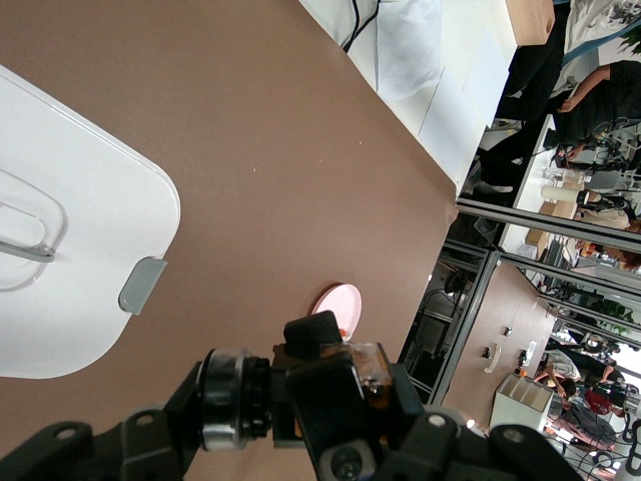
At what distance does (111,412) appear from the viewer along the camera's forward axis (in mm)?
589

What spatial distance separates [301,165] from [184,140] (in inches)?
9.56

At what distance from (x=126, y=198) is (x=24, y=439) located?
384 mm

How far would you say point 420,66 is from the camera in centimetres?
94.0

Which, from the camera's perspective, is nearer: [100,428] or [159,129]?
[159,129]

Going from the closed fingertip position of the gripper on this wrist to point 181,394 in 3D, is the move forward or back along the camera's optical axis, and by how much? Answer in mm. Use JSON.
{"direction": "back", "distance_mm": 36}

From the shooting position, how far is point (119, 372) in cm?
58.1

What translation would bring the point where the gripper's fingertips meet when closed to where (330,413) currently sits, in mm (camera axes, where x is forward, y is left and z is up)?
(-42, -12, 9)

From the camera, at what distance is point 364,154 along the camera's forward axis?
2.860 ft

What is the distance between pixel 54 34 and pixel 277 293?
0.531m

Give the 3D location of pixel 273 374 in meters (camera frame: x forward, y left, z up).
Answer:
(0.129, 0.017, -0.043)

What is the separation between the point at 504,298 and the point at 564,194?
2.079 ft

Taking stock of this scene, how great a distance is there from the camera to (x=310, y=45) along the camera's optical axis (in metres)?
0.683

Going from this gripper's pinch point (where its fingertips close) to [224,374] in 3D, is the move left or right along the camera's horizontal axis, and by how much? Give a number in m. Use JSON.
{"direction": "left", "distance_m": 0.023}

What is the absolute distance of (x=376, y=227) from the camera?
984 millimetres

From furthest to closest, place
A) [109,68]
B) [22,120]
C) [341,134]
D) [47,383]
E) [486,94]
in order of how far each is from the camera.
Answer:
[486,94], [341,134], [47,383], [109,68], [22,120]

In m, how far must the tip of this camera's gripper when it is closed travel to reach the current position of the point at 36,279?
0.305

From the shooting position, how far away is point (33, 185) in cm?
32.4

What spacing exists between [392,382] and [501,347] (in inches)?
93.43

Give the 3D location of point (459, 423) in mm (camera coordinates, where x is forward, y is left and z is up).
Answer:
(114, -40, -53)

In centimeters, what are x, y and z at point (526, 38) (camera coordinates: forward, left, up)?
(130.3, -68.6, 69.9)

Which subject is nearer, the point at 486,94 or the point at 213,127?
the point at 213,127

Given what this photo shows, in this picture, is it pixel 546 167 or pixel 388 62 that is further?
pixel 546 167

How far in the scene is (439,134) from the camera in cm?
109.6

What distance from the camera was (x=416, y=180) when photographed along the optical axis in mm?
1068

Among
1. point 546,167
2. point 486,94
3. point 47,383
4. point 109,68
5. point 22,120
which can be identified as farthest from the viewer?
point 546,167

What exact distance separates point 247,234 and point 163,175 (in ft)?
0.968
